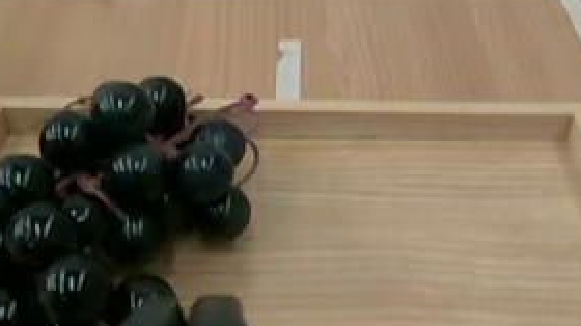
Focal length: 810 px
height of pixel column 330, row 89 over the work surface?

It's 0.0cm up.

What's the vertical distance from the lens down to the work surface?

The camera is at 22.0cm.

